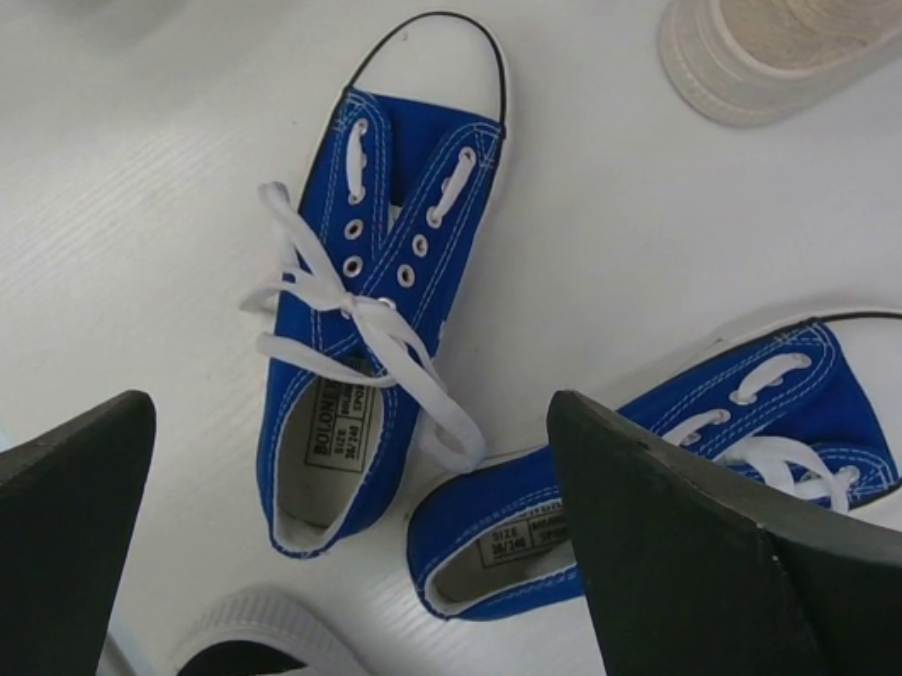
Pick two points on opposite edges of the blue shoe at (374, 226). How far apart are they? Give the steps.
Real size: about 22.3 cm
Opposite edges: (355, 532), (386, 36)
Size in pixels = sqrt((386 - 355)^2 + (532 - 36)^2) = 497 px
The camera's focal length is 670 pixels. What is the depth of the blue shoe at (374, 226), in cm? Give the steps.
Depth = focal length * real size / size in pixels = 670 * 22.3 / 497 = 30.1 cm
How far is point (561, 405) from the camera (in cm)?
14.5
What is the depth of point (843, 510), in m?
0.26
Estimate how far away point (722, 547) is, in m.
0.08
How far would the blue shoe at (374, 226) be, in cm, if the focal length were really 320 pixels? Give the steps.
Depth = focal length * real size / size in pixels = 320 * 22.3 / 497 = 14.4 cm
